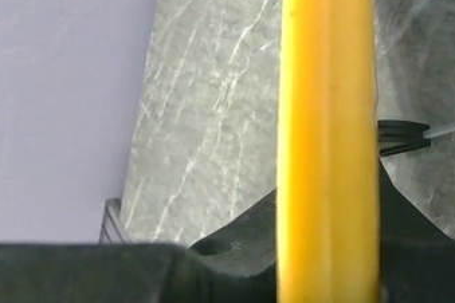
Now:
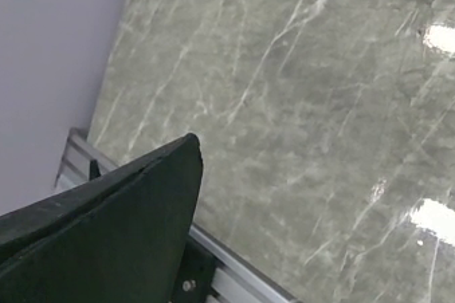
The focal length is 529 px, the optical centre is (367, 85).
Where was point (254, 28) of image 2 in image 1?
[248, 174]
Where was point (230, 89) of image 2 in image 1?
hidden
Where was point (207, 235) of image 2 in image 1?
out of view
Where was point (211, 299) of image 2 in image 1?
out of view
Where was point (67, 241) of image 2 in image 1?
on the gripper
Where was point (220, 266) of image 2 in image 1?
out of view
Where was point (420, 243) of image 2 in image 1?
out of view
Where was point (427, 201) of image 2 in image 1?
out of view
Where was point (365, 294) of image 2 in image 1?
out of view
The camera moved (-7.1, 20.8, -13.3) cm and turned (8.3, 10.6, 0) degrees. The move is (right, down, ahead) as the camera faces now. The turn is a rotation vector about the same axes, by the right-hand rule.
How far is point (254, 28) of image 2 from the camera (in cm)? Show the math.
Match in image 1: (248, 174)
Lens distortion: small
With the camera's turn undone = (248, 174) rotated by (-8.3, -10.6, 0) degrees = (132, 264)
Parallax in y = 264 - 28 = 236 px
Pixels from centre = 264 - 85 = 179 px
Depth = (focal length * move down - pixels from centre * move ahead) / parallax = (529 * 20.8 - 179 * (-13.3)) / 236 = (11003.2 - (-2380.7)) / 236 = 13383.9 / 236 = 56.7 cm
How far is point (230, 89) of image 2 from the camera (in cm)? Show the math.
Match in image 1: hidden, so can't triangulate
Estimated depth ≈ 57.5 cm
